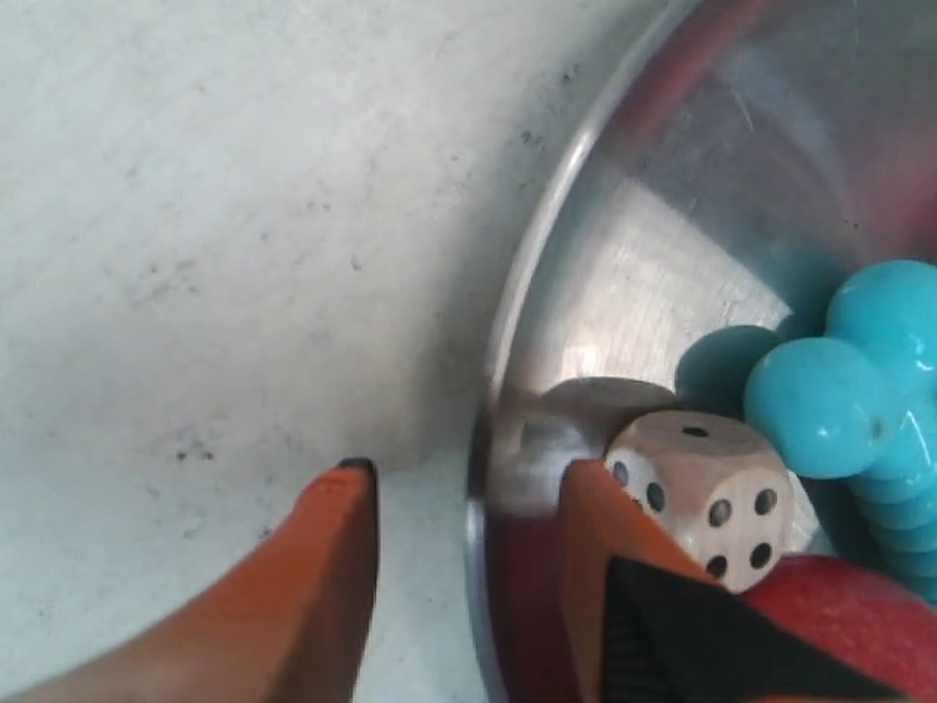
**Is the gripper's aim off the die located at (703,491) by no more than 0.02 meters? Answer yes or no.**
no

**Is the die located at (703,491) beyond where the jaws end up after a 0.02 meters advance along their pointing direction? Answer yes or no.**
no

